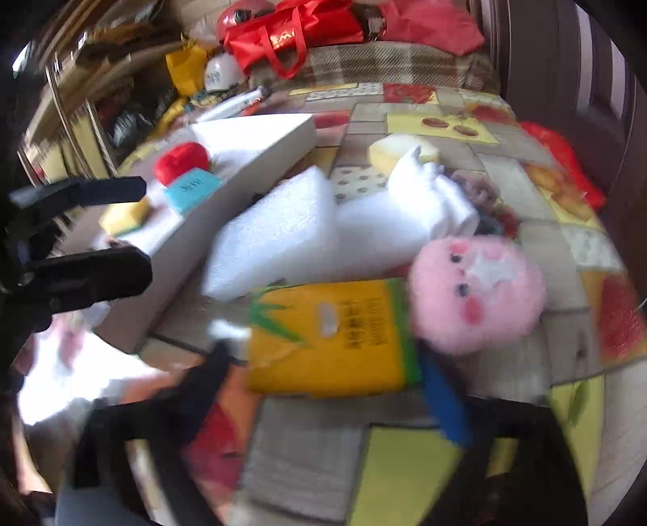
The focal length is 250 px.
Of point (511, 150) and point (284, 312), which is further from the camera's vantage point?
point (511, 150)

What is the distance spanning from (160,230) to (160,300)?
0.102 metres

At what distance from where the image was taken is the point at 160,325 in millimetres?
146

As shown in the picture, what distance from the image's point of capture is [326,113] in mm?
358

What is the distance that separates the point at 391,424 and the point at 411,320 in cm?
5.0

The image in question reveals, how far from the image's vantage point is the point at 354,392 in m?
0.090

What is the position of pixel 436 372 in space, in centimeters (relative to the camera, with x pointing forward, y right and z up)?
(8.1, 4.3, -3.7)

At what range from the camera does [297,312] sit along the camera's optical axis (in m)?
0.106

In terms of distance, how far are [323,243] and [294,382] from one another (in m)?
0.058

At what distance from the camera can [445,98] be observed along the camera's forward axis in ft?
1.145

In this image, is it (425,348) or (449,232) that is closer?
(425,348)

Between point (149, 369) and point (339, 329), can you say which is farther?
point (149, 369)

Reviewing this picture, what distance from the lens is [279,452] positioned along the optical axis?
9.3 cm

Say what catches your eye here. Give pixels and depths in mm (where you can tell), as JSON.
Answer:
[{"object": "yellow tissue pack", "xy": [328, 336], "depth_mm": 99}, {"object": "pink plush toy", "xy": [477, 291]}]

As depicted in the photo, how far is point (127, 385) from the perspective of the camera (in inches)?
4.71

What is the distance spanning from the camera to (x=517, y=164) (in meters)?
0.202

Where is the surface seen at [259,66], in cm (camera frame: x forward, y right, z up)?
(54.7, -18.6, 63.1)

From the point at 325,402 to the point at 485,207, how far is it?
0.483 ft
